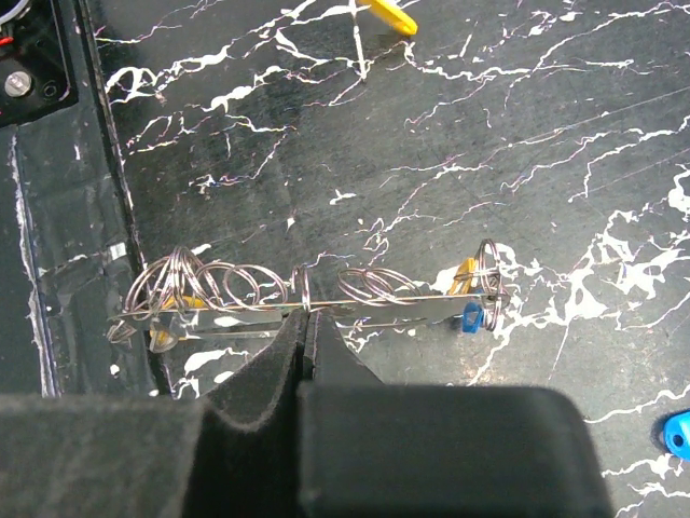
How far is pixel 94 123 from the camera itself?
31.8cm

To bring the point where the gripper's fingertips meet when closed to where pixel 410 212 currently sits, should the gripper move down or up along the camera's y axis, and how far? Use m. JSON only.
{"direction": "up", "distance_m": 0.047}

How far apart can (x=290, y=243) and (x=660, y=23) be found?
0.27m

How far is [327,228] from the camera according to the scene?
28.4 cm

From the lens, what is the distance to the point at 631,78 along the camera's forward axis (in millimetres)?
286

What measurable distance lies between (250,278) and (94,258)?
10.8 centimetres

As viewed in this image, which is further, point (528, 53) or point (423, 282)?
point (528, 53)

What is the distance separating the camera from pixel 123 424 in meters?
0.03

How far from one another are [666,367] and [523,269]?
0.09 metres

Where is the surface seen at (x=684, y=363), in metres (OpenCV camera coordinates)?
(0.181, 0.056, 0.251)

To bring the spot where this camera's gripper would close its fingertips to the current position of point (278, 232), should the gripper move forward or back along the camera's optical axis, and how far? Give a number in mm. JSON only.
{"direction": "forward", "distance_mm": 138}

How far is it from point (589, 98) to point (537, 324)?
14.2 centimetres

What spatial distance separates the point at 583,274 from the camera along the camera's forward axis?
26.5 centimetres

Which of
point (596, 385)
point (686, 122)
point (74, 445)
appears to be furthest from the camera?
point (686, 122)

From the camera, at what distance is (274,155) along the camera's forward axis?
0.30 m

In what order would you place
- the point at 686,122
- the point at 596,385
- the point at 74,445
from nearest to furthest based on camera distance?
the point at 74,445, the point at 596,385, the point at 686,122

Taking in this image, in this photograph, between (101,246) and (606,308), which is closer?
(606,308)

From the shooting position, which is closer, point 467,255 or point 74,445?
point 74,445

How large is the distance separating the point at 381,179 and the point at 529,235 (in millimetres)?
93

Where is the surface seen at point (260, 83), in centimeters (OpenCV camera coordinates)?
(-5.6, -11.6, 30.9)

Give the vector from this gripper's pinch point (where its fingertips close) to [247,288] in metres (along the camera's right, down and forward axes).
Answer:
(-0.048, -0.001, 0.133)

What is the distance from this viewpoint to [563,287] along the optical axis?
264 millimetres

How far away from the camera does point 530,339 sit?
26.0 cm

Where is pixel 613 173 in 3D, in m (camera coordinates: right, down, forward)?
(0.157, -0.050, 0.275)

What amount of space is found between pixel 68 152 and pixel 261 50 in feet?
0.49

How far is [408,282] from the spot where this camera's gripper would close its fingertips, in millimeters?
126

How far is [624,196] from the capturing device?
0.27m
